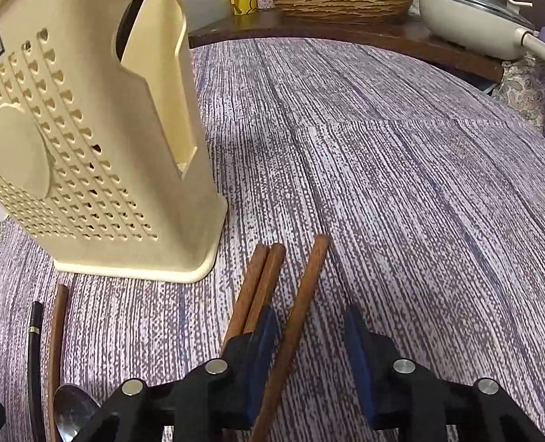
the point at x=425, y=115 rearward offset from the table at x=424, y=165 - 4.8 cm
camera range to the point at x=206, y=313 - 13.1 cm
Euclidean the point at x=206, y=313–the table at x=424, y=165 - 17.6 cm
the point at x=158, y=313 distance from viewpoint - 13.4 cm
